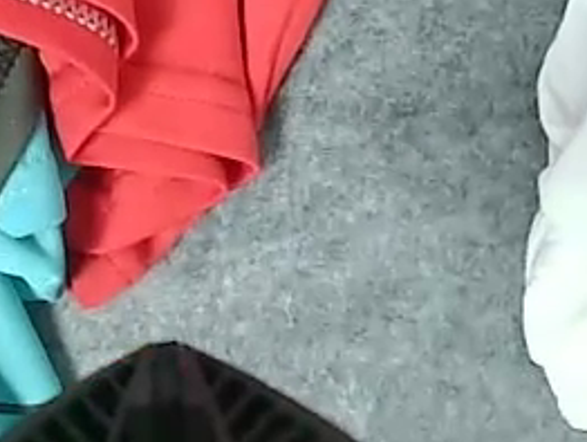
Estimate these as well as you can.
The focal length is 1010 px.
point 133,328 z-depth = 258 millimeters.
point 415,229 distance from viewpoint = 255 millimeters.
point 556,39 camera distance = 246 millimeters.
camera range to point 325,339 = 257 millimeters.
